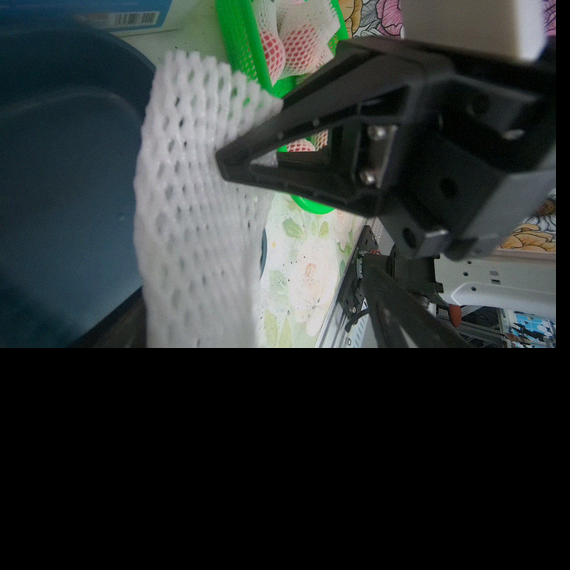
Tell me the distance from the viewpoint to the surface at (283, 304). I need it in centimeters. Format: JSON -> {"answer_cm": 28.5}
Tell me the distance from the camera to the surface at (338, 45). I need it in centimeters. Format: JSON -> {"answer_cm": 10.3}
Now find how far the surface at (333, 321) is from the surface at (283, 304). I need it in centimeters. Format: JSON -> {"answer_cm": 13.9}
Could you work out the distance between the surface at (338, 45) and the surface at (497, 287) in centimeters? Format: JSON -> {"answer_cm": 38.2}
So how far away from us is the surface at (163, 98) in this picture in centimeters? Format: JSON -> {"answer_cm": 8.0}
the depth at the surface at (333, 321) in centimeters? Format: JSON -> {"answer_cm": 35.4}
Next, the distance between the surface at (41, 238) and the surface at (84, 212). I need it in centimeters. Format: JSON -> {"answer_cm": 2.8}
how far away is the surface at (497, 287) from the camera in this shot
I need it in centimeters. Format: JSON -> {"answer_cm": 26.7}
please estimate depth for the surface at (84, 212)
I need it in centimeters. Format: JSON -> {"answer_cm": 16.6}
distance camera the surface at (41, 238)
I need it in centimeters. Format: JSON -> {"answer_cm": 14.7}
